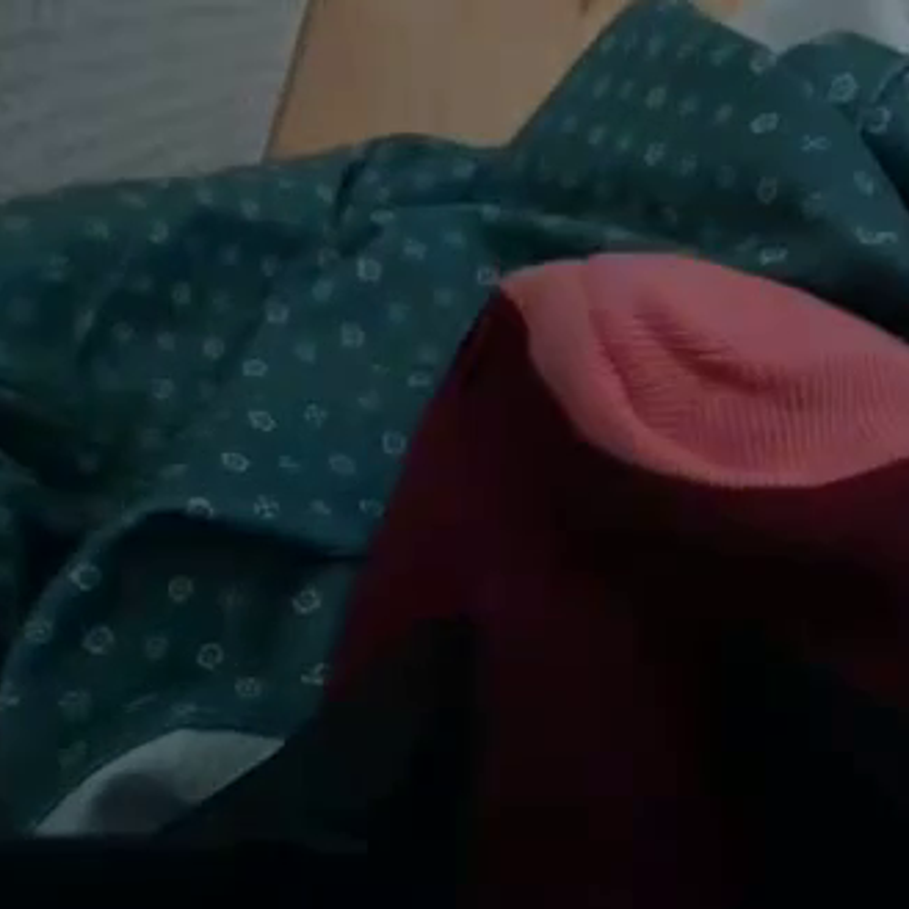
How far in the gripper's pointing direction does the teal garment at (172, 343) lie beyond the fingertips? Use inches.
approx. 1.0in
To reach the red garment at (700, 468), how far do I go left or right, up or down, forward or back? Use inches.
right 0.3in / up 1.1in / back 0.5in
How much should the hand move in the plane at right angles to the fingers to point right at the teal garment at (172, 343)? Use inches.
left 2.2in / up 1.4in
